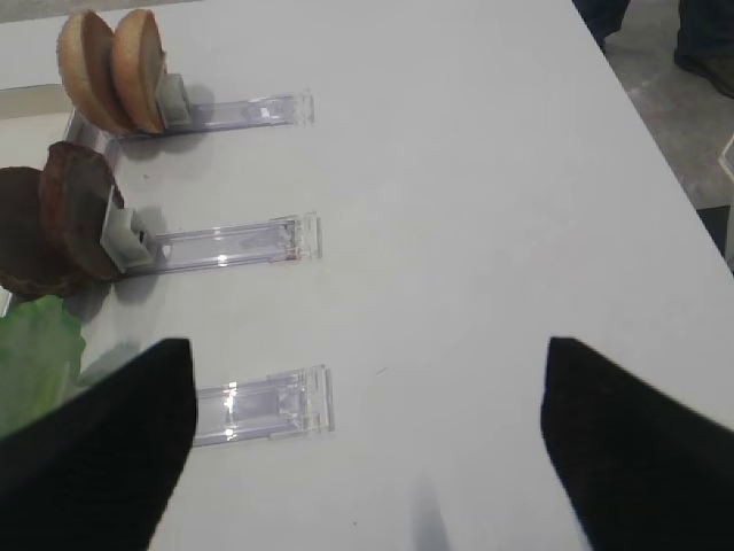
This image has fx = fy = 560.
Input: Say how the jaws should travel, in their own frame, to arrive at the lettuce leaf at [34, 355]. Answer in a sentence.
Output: In gripper coordinates, the offset from the fingertips to the lettuce leaf at [34, 355] is 16 cm to the left, 8 cm down and 14 cm forward.
